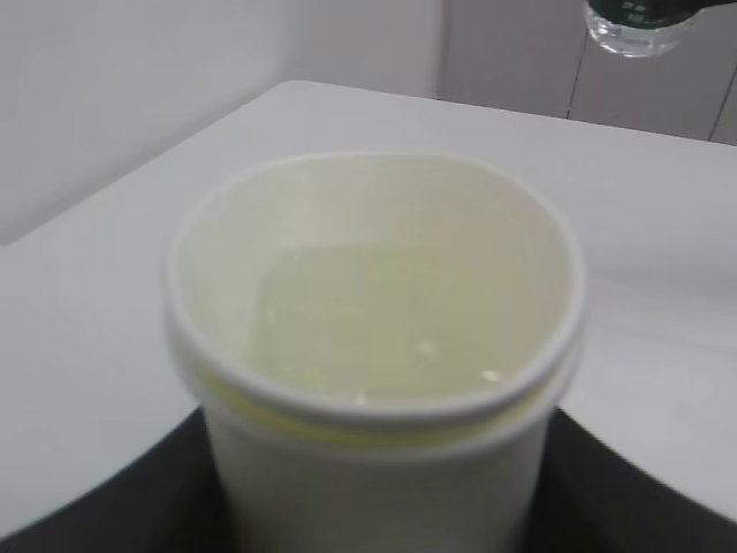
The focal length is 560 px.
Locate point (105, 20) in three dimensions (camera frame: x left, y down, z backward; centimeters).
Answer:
(20.3, -18.4, -44.2)

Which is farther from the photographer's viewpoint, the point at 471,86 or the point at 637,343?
the point at 471,86

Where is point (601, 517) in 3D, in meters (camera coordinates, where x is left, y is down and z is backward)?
(-0.027, 0.031, -0.067)

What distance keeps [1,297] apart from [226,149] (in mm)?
251

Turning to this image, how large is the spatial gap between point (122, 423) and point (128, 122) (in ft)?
1.03

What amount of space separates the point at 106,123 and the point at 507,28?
1.38 meters

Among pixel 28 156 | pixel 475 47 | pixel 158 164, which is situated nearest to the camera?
pixel 28 156

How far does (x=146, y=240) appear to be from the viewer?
1.354 feet

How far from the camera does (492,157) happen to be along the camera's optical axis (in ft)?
1.82

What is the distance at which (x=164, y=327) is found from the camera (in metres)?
0.33

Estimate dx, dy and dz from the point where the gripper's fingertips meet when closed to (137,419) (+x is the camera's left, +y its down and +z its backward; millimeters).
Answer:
(116, 48, -161)

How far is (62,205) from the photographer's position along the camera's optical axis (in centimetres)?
46.2

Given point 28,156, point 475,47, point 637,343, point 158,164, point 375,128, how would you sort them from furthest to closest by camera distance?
point 475,47 → point 375,128 → point 158,164 → point 28,156 → point 637,343

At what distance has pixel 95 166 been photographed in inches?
18.97

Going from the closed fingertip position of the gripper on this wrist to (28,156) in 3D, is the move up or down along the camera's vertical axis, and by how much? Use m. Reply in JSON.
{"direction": "up", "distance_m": 0.106}

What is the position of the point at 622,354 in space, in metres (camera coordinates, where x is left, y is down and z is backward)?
(-0.146, 0.056, -0.328)

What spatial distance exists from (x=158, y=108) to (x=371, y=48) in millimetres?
582

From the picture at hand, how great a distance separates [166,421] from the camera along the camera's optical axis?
0.922 feet

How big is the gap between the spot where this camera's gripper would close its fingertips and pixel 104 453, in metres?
0.20

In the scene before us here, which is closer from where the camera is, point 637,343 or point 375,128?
point 637,343

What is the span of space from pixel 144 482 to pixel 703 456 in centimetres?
27.9

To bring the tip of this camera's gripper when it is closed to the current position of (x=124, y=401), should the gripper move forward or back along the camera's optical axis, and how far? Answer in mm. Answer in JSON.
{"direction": "forward", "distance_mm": 170}

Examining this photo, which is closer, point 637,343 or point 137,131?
point 637,343

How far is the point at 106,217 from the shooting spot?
435 millimetres

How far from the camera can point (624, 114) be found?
169.4 cm

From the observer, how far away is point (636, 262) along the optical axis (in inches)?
16.05

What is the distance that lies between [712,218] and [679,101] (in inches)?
54.72
